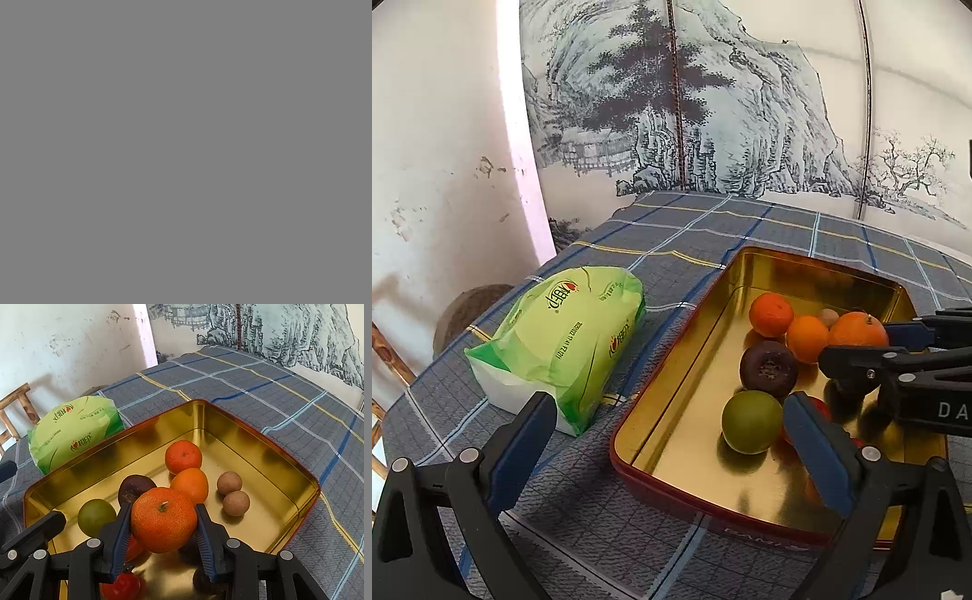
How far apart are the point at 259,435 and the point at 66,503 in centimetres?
22.8

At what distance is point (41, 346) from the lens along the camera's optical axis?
1.796ft

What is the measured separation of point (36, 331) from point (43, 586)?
940 mm

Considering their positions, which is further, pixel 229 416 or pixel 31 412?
pixel 31 412

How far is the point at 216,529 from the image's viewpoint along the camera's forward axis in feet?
0.288

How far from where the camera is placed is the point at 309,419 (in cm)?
26.9

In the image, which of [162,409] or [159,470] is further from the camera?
[162,409]

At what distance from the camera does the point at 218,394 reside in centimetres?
32.7

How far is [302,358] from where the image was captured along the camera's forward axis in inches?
17.63

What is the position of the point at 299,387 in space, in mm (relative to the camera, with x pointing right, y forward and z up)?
(285, 358, 156)

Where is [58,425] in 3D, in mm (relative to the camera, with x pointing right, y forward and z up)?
(-157, 195, 36)

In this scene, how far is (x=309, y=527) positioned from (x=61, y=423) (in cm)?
31.3

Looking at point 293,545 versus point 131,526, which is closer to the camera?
point 131,526

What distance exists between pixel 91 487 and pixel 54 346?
81.1 cm

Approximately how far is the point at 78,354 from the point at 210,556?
0.964 meters

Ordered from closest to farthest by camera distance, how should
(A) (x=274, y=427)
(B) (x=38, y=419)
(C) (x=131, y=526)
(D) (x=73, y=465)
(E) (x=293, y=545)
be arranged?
1. (C) (x=131, y=526)
2. (E) (x=293, y=545)
3. (D) (x=73, y=465)
4. (A) (x=274, y=427)
5. (B) (x=38, y=419)

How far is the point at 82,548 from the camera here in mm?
63

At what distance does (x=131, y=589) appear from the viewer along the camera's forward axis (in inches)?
4.09

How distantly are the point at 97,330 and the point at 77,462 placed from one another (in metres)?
0.865

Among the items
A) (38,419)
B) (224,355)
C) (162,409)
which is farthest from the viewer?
(38,419)

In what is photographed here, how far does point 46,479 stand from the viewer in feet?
0.496

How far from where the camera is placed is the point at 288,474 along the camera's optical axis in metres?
0.159

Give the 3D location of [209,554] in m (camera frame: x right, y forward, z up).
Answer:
(0.013, 0.070, -0.044)
